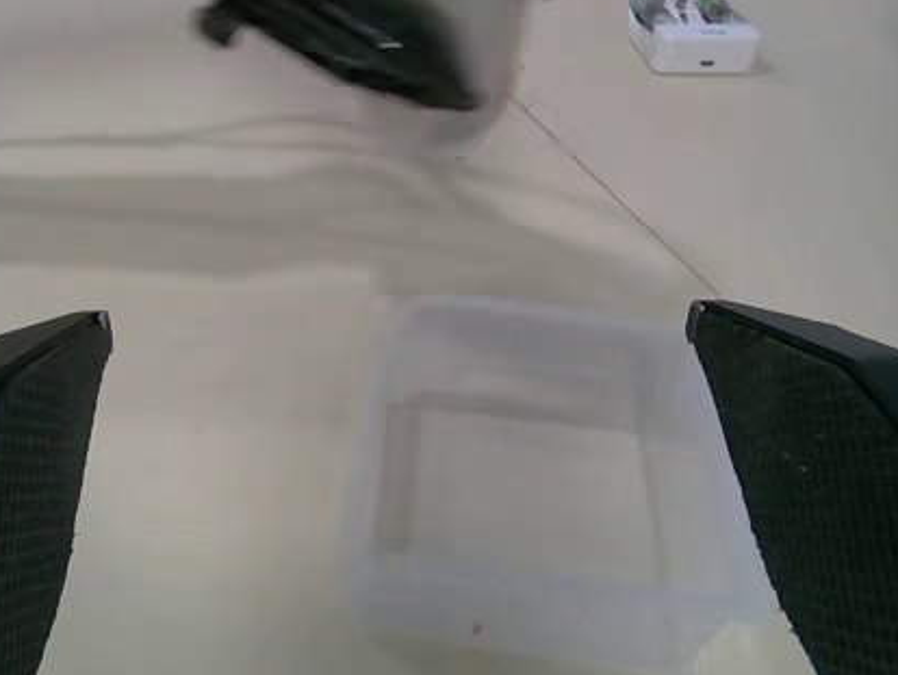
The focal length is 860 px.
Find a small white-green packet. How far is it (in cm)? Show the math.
Location: (697, 24)
Edge pixels: (630, 30), (758, 30)
Span in the image = 758 − 630 = 128 px
True span ≈ 7.7 cm
Depth = focal length × true span ÷ span in the image = 860 × 7.7 ÷ 128 = 51.7 cm
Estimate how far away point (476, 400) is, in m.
0.329
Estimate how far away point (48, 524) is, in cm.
8.2
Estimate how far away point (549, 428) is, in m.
0.320
